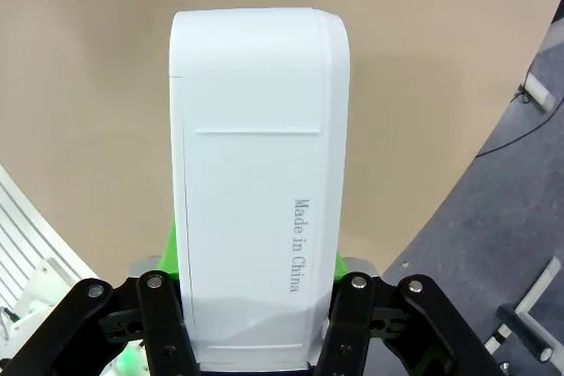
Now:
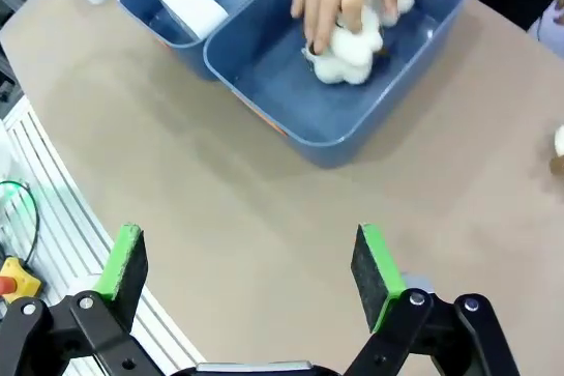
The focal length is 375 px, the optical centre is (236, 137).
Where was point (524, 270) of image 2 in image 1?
[344, 22]
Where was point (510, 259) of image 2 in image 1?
[321, 6]
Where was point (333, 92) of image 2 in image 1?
out of view
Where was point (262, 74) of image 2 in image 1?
out of view
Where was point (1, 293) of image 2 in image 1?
out of view
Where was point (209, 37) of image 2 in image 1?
out of view
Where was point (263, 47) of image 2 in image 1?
out of view
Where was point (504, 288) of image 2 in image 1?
hidden
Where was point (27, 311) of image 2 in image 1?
on the gripper
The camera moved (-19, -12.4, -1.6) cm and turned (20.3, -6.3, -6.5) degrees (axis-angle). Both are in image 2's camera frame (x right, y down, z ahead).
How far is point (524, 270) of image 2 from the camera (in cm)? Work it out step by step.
Match in image 1: (344, 22)
Lens distortion: too large to triangulate
Depth by eye ≈ 30.4 cm
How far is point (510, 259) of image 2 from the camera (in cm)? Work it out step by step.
Match in image 1: (321, 6)
Lens distortion: too large to triangulate
Depth by eye ≈ 31.5 cm
